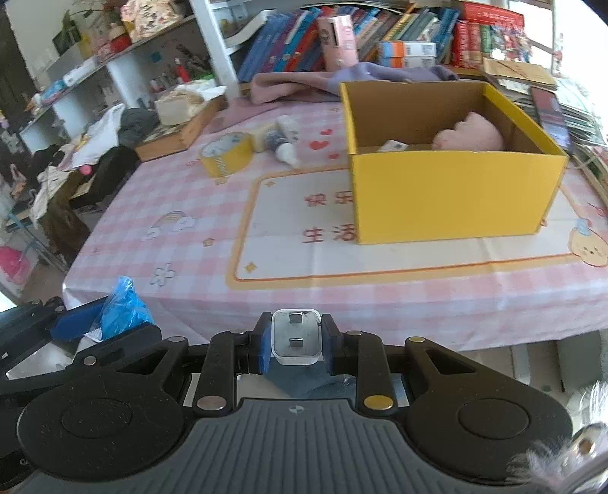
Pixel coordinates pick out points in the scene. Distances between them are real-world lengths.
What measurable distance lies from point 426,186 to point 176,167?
0.50 m

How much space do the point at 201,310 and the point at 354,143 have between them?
252mm

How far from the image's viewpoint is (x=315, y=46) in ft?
2.00

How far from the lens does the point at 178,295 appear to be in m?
0.32

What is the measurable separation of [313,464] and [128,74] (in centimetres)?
113.0

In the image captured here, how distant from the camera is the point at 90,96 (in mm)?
908

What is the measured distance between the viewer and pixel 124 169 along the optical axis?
2.312 ft

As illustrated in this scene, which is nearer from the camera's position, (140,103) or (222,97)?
(222,97)

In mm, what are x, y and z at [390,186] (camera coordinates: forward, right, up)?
(242, 87, 60)

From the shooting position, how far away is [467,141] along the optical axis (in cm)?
30.4

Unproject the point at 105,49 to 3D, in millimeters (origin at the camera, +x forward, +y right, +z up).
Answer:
(596, -625, 674)

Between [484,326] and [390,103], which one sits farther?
[390,103]

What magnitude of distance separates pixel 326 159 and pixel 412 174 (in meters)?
0.23

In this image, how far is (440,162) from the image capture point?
0.21m

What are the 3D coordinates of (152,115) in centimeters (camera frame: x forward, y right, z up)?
(71.2, -42.7, 41.7)

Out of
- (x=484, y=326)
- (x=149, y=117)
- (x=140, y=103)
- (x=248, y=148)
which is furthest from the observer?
(x=140, y=103)

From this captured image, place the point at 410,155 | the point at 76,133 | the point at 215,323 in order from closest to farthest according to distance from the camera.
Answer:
the point at 410,155, the point at 215,323, the point at 76,133

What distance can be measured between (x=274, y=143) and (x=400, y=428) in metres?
0.46

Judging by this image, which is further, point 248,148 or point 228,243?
point 248,148

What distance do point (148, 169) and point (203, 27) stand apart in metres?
0.40

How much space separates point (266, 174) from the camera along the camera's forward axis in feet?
1.45

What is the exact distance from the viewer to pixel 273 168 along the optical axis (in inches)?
17.61

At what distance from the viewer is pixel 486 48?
0.53m
